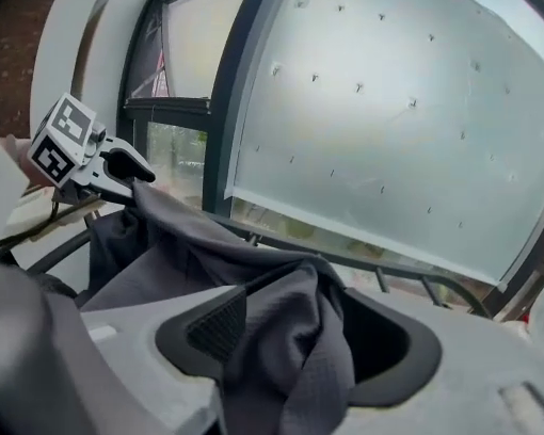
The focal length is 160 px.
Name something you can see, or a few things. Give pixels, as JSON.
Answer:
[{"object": "cloth", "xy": [168, 251]}]

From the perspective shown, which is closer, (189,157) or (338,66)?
(338,66)

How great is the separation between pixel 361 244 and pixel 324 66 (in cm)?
70.9

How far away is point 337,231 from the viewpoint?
0.61 meters

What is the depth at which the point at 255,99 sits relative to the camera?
53.3 centimetres

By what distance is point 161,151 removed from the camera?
993mm

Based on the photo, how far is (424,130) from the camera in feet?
1.15

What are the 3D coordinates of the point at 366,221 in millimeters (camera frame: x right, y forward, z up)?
(360, 554, -17)

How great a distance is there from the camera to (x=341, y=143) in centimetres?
48.3

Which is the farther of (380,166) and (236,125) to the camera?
(236,125)

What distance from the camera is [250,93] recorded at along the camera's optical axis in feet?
1.72

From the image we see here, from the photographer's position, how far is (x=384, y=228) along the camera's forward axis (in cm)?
53.5

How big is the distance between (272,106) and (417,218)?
27.18 inches

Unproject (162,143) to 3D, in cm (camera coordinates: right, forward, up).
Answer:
(-76.4, 95.9, 49.6)

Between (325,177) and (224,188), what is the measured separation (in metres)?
0.41

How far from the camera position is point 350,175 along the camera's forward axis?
1.688ft

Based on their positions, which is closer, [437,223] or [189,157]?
[437,223]

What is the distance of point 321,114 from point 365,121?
14.9 centimetres
